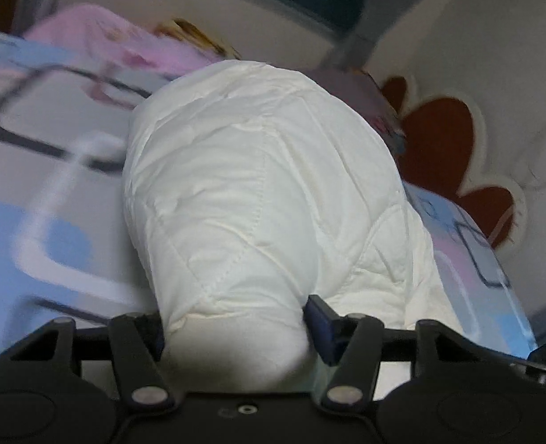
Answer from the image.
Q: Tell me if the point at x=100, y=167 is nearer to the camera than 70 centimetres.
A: yes
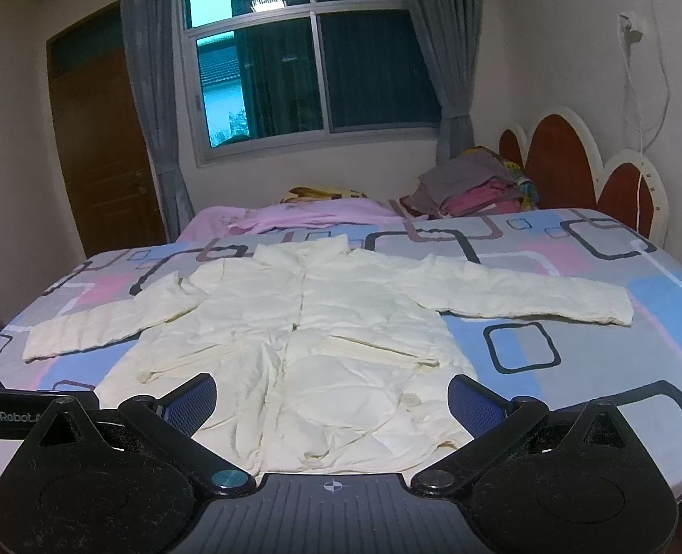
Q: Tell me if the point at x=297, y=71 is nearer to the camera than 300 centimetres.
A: yes
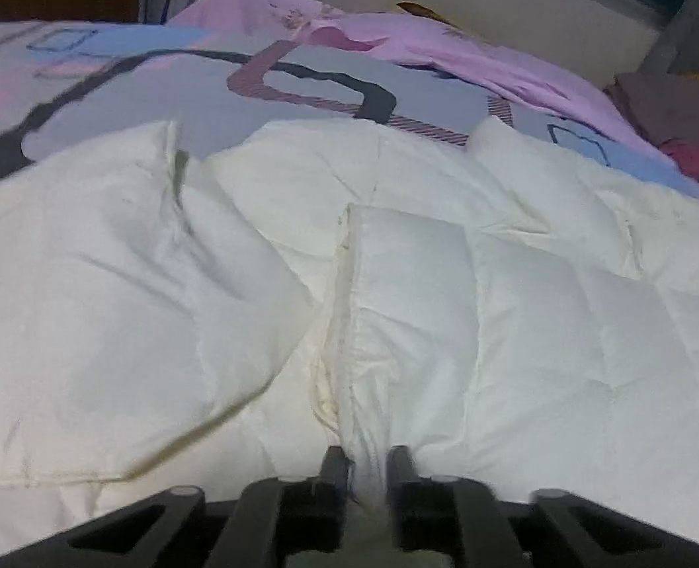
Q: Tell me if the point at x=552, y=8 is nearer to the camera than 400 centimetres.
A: yes
